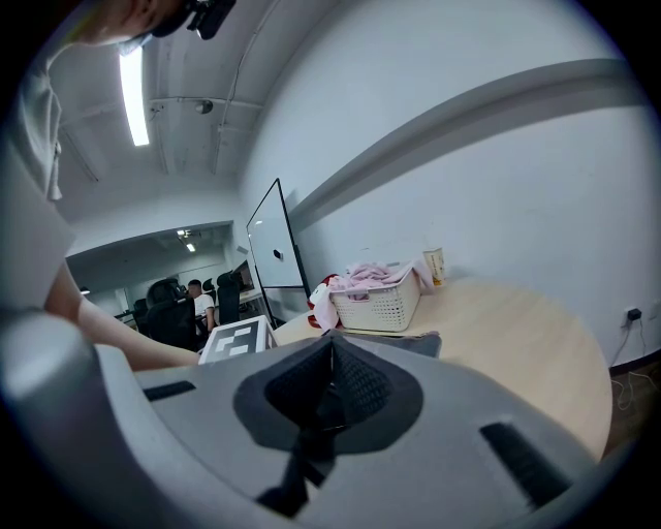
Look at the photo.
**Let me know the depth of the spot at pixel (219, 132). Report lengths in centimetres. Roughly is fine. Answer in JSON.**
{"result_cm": 152}

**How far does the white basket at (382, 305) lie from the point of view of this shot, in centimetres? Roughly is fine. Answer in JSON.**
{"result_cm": 40}

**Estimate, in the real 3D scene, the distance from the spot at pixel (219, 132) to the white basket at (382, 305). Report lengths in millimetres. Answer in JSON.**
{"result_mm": 2804}

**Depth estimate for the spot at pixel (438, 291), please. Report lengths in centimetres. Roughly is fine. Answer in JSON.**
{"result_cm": 54}

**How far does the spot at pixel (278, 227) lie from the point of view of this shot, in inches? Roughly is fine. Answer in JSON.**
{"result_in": 49}

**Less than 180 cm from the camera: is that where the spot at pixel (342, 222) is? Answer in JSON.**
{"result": true}

